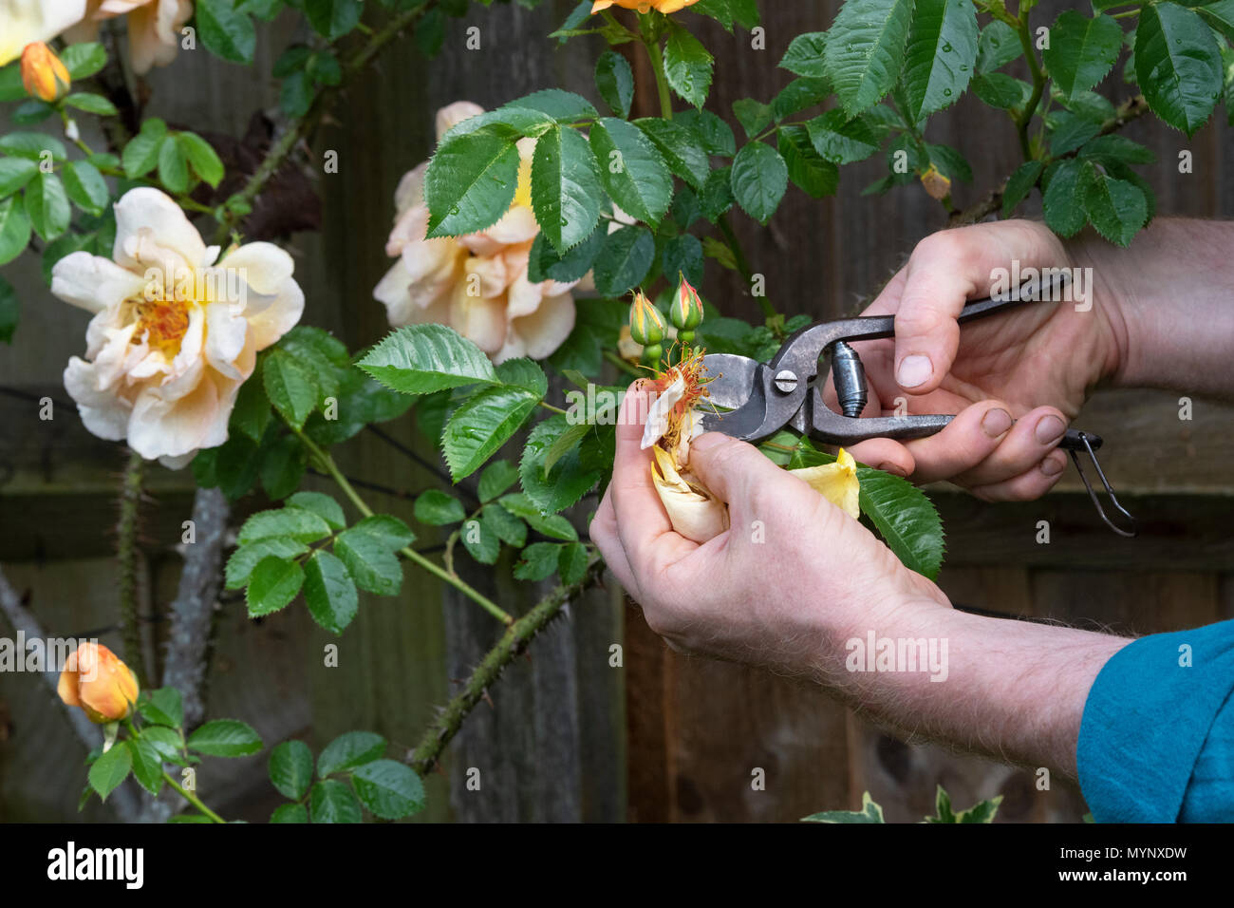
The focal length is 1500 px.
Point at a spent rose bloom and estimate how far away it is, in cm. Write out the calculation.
Pixel: (171, 328)
Edges: (136, 451), (196, 229)
Apparent size = sqrt((196 - 136)**2 + (451 - 229)**2) = 230 px
True size ~ 11.0 cm
Depth = focal length * true size / apparent size = 1500 * 11.0 / 230 = 71.7 cm
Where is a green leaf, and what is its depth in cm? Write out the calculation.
Pixel: (427, 360)
Edges: (362, 358), (492, 362)
Apparent size = sqrt((492 - 362)**2 + (362 - 358)**2) = 130 px
True size ~ 5.2 cm
Depth = focal length * true size / apparent size = 1500 * 5.2 / 130 = 60.0 cm
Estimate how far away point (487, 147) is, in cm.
58.5
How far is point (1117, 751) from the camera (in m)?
0.52
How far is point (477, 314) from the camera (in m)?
0.75
